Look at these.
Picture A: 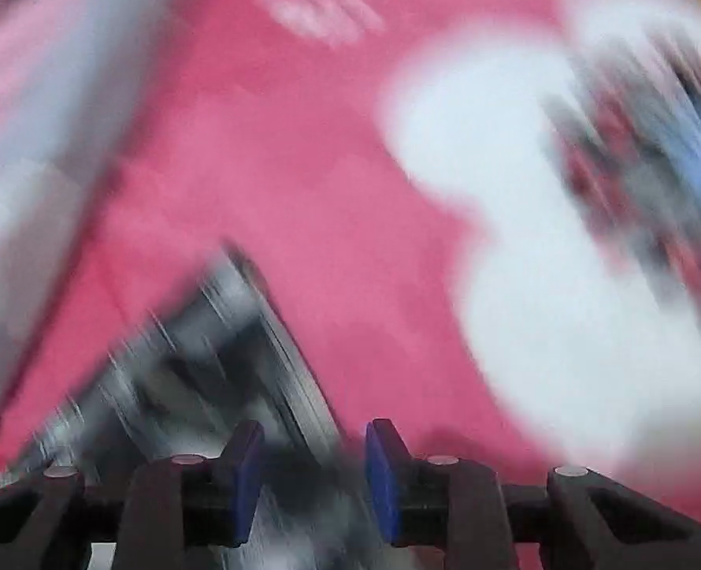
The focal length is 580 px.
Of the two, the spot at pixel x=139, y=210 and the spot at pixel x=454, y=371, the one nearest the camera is the spot at pixel x=454, y=371.
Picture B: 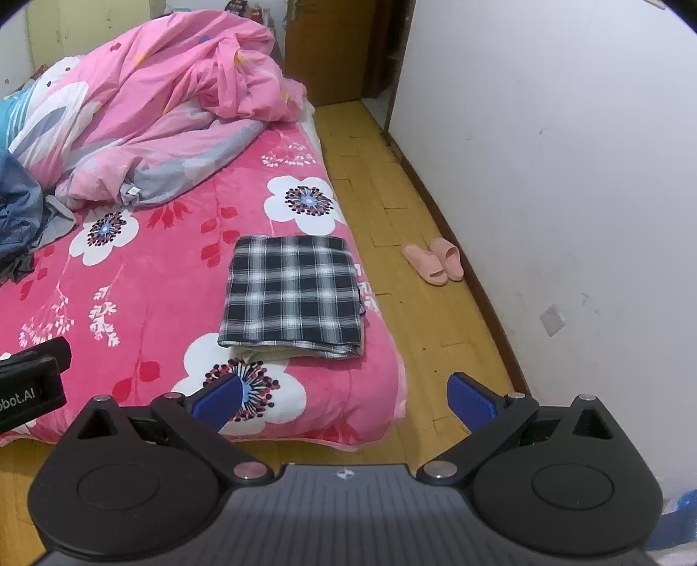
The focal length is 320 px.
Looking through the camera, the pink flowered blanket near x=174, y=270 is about 64.7 cm away.
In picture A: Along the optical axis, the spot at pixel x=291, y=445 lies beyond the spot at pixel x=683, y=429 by 5.3 cm.
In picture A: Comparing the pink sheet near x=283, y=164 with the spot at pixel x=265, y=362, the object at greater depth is the pink sheet near x=283, y=164.
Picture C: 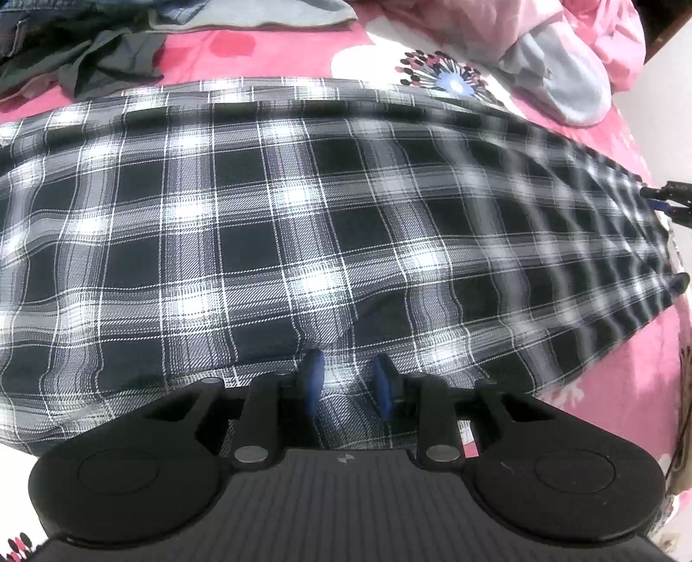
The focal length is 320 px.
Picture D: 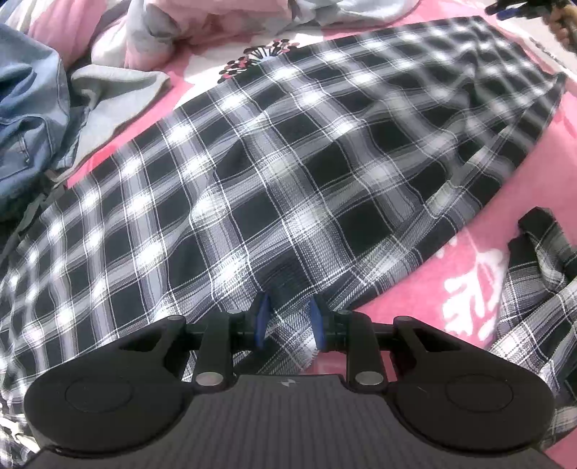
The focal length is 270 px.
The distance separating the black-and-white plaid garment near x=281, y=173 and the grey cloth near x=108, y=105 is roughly 31.8 cm.
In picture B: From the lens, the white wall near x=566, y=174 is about 72.7 cm away.
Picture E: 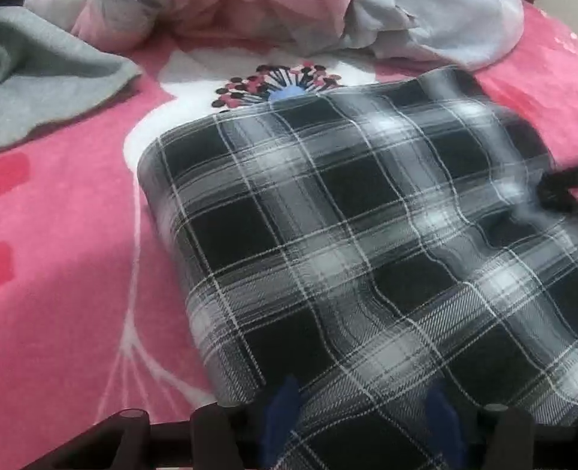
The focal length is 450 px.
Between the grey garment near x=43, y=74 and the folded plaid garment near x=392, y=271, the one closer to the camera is the folded plaid garment.
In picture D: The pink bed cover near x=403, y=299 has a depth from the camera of 14.7 cm.
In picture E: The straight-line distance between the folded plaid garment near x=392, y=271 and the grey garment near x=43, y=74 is 36.9 cm.
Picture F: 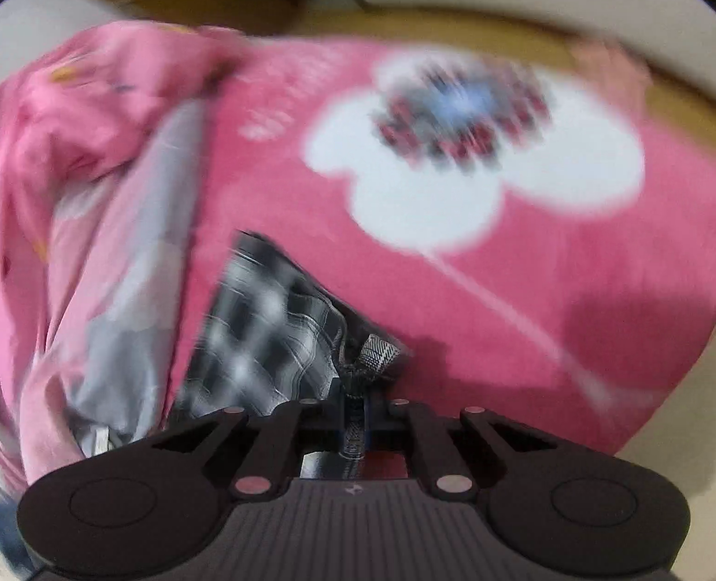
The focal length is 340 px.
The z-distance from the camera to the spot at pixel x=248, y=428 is 8.0 cm.
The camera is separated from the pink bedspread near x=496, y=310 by 17.8 cm.
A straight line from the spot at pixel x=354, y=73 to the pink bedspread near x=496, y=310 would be 28.4 cm long.
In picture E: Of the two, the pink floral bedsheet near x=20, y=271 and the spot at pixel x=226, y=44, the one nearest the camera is the pink floral bedsheet near x=20, y=271.
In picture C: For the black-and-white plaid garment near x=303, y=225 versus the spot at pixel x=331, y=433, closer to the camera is the spot at pixel x=331, y=433.
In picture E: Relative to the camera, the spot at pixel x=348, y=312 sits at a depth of 19.0 cm.
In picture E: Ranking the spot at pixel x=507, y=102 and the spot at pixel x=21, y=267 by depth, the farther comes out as the spot at pixel x=507, y=102.
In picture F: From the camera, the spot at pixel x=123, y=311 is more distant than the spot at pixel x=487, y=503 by 26.9 cm.
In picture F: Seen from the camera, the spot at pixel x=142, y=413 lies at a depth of 33.3 cm.
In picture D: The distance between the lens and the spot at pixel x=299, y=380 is 6.2 cm.
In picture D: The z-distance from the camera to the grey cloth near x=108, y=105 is 29.1 cm.
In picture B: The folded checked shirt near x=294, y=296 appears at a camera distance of 55.5 cm.
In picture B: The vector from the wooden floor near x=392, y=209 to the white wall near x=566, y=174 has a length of 93.8 cm.
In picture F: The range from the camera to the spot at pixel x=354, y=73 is 30.7 cm.
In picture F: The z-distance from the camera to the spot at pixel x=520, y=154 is 19.0 cm.
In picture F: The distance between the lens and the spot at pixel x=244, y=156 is 37.1 cm.
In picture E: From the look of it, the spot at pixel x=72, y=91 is 33.4 cm from the camera.
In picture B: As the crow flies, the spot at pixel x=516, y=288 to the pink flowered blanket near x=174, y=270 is 108.3 cm.
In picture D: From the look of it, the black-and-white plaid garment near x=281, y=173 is 19.3 cm from the camera.
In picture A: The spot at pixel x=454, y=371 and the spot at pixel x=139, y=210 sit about 20.0 cm from each other.
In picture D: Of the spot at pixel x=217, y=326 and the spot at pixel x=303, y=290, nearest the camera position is the spot at pixel x=217, y=326.
